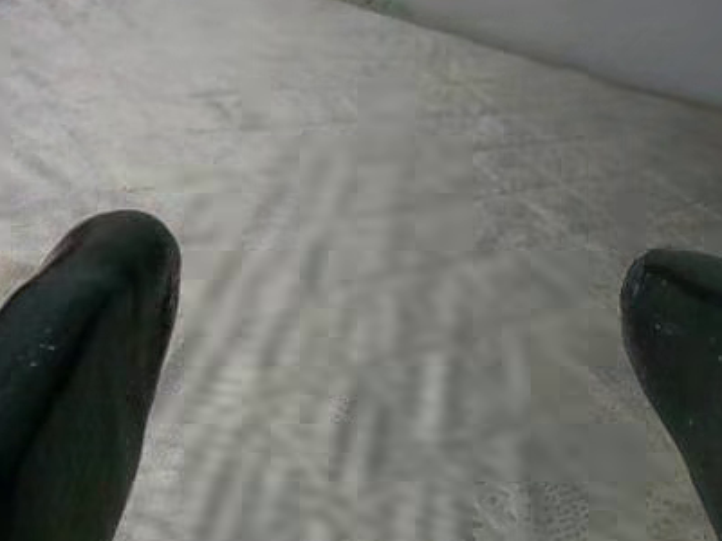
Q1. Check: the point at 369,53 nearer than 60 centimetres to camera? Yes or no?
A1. no

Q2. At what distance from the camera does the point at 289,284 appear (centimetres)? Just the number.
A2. 68.0

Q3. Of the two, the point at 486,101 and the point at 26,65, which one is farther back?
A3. point at 486,101

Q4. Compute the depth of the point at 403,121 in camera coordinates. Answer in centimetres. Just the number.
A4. 100.9

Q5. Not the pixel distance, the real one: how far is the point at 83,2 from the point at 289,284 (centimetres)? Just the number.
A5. 66.9

